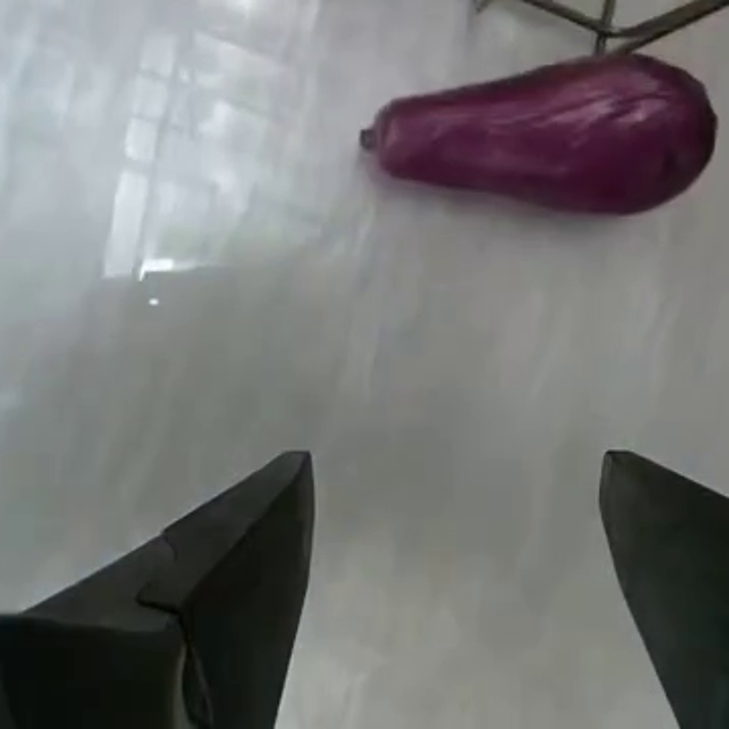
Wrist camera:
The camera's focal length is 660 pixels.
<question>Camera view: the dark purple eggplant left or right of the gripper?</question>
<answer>right</answer>
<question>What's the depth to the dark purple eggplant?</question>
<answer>103 millimetres</answer>
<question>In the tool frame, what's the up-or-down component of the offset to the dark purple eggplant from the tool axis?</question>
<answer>up 55 millimetres</answer>
